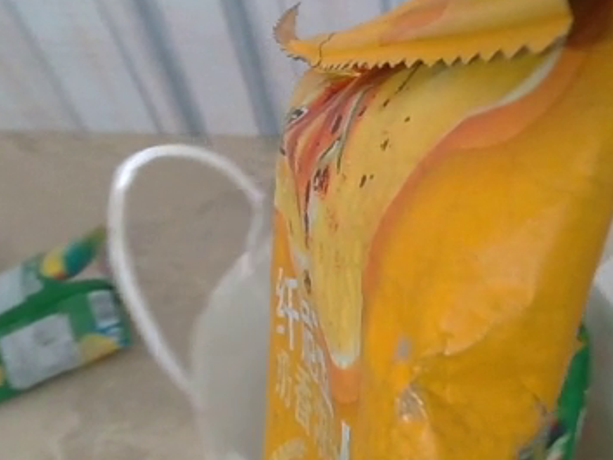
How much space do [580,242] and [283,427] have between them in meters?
0.107

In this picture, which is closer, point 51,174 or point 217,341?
point 217,341

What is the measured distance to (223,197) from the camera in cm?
68.4

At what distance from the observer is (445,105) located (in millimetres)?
73

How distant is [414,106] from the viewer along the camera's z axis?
8.0cm

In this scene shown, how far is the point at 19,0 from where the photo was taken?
0.653 metres

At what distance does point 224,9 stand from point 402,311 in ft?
1.918

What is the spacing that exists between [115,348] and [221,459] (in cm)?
34.9

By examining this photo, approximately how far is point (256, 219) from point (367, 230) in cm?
57.6

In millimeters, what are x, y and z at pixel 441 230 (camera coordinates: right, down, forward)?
(13, 0, 66)

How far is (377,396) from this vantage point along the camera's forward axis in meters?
0.068

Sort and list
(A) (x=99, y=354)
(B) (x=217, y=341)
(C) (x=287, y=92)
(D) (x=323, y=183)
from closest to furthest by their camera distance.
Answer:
(D) (x=323, y=183), (B) (x=217, y=341), (A) (x=99, y=354), (C) (x=287, y=92)

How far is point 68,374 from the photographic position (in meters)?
0.593

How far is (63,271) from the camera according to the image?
0.622 m

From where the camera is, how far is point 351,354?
93mm

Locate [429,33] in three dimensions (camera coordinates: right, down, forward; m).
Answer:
(0.014, -0.023, 0.080)

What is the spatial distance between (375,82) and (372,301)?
0.035m

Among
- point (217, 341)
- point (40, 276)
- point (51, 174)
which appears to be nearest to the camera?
point (217, 341)

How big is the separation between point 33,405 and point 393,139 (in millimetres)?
573

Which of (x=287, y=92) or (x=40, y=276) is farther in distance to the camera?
(x=287, y=92)

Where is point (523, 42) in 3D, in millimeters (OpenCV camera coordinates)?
(20, -17, 64)

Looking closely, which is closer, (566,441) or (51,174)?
(566,441)

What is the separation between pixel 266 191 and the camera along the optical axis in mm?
677
